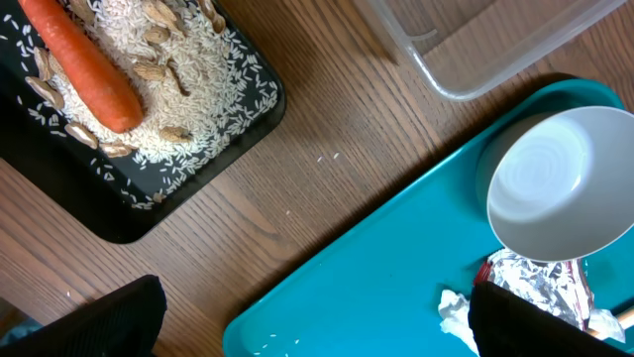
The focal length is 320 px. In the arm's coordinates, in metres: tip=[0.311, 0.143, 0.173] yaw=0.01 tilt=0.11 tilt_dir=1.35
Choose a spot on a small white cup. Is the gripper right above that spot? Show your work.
Small white cup: at (556, 178)
Where the gripper would land: (311, 145)
Error right in the picture ≈ 0.206 m
Error up in the picture ≈ -0.023 m
Picture right, in the arm's axes = (cos(yaw), sin(yaw)) = (cos(0.01), sin(0.01)) = (1.000, 0.010)
Picture up, in the arm's axes = (-sin(yaw), cos(yaw)) = (-0.010, 1.000)
Move = error right * picture right + error up * picture up = 0.206 * (1.000, 0.010) + (-0.023) * (-0.010, 1.000) = (0.206, -0.021) m
New position = tip + move = (0.311, 0.143) + (0.206, -0.021) = (0.517, 0.122) m
Distance to move = sqrt(0.206^2 + (-0.021)^2) = 0.207 m
Lined up (within 0.02 m)? 0.207 >= 0.02, so no
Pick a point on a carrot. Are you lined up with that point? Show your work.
Carrot: at (100, 83)
Where the gripper would land: (311, 145)
Error right in the picture ≈ -0.143 m
Error up in the picture ≈ 0.050 m
Picture right, in the arm's axes = (cos(yaw), sin(yaw)) = (cos(0.01), sin(0.01)) = (1.000, 0.010)
Picture up, in the arm's axes = (-sin(yaw), cos(yaw)) = (-0.010, 1.000)
Move = error right * picture right + error up * picture up = -0.143 * (1.000, 0.010) + 0.050 * (-0.010, 1.000) = (-0.143, 0.049) m
New position = tip + move = (0.311, 0.143) + (-0.143, 0.049) = (0.168, 0.192) m
Distance to move = sqrt((-0.143)^2 + 0.049^2) = 0.151 m
Lined up (within 0.02 m)? 0.151 >= 0.02, so no
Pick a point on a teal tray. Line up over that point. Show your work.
Teal tray: at (353, 306)
Where the gripper would land: (311, 145)
Error right in the picture ≈ 0.041 m
Error up in the picture ≈ -0.162 m
Picture right, in the arm's axes = (cos(yaw), sin(yaw)) = (cos(0.01), sin(0.01)) = (1.000, 0.010)
Picture up, in the arm's axes = (-sin(yaw), cos(yaw)) = (-0.010, 1.000)
Move = error right * picture right + error up * picture up = 0.041 * (1.000, 0.010) + (-0.162) * (-0.010, 1.000) = (0.043, -0.162) m
New position = tip + move = (0.311, 0.143) + (0.043, -0.162) = (0.354, -0.019) m
Distance to move = sqrt(0.043^2 + (-0.162)^2) = 0.168 m
Lined up before moving (within 0.02 m)? 0.168 >= 0.02, so no
